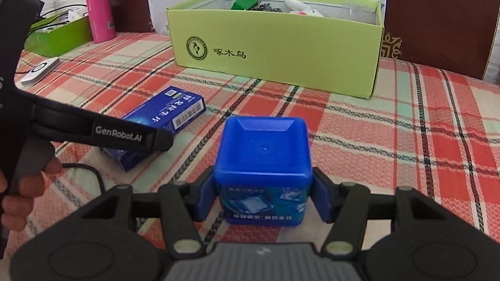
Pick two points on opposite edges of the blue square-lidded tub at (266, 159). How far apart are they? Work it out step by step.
Physical size ≈ 5.8 cm
Edges: (260, 225), (264, 117)
Apparent size = √((264 − 260)² + (225 − 117)²) = 108 px
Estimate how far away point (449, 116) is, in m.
0.246
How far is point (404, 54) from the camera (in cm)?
38.2
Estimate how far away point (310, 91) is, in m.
0.302
